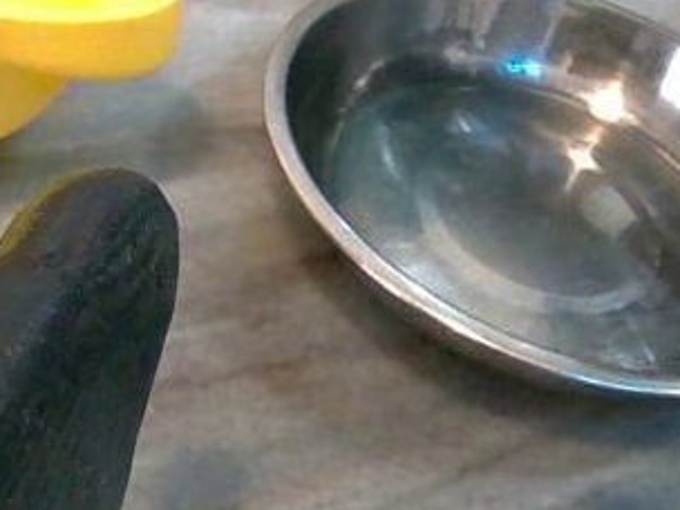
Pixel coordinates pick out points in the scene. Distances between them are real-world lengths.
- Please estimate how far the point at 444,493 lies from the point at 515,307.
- They're about 5.4 cm apart.
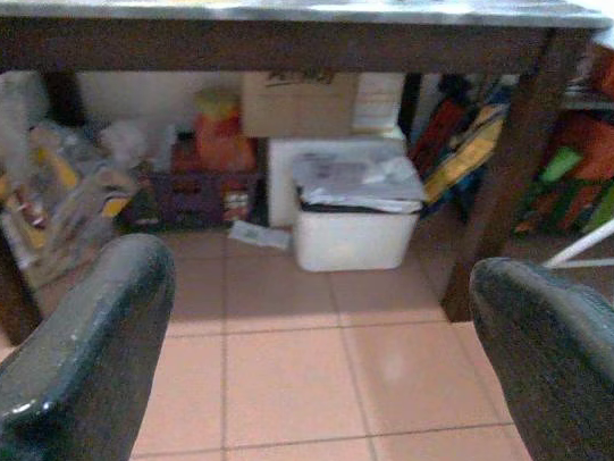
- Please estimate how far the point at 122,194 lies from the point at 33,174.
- They're about 21.5 cm apart.
